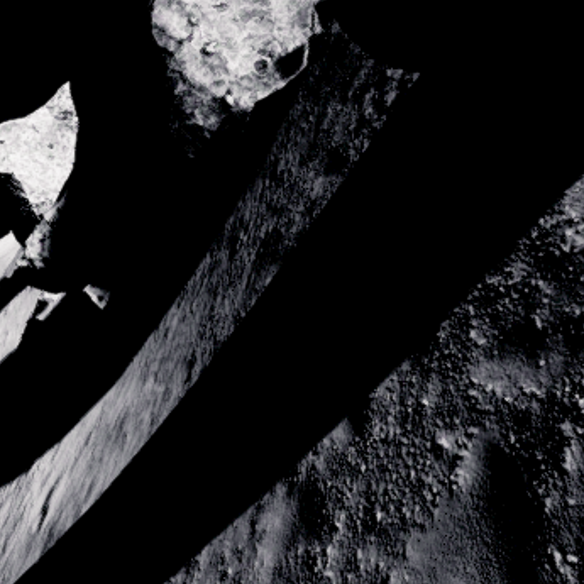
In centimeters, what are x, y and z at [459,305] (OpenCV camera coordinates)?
(159, 16, 534)

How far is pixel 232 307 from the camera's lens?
12123mm

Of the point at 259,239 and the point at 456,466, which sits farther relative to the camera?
the point at 259,239

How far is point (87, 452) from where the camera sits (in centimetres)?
1592

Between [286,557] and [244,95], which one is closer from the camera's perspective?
[286,557]

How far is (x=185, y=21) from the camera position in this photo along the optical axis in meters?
14.7

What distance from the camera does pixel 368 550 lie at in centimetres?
443

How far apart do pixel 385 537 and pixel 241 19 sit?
14245mm

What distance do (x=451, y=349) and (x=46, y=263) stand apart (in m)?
16.1

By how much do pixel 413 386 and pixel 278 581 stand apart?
239cm

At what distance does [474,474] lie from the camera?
395 cm

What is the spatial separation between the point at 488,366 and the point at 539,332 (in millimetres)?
486

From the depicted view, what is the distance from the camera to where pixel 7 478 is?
69.0ft

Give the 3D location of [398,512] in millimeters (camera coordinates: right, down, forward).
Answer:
(871, 1831, 4393)

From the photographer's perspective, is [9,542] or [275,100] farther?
[9,542]

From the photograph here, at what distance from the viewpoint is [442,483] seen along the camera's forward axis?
4163mm

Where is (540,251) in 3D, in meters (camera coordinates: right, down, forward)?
(2.07, -0.31, 4.77)

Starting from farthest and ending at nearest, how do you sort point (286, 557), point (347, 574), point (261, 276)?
point (261, 276) > point (286, 557) > point (347, 574)

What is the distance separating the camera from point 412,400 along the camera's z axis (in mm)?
5140

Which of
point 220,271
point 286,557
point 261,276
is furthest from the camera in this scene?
point 220,271

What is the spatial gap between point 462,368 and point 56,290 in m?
17.1

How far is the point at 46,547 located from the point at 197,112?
1236 cm

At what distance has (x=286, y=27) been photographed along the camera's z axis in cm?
1470
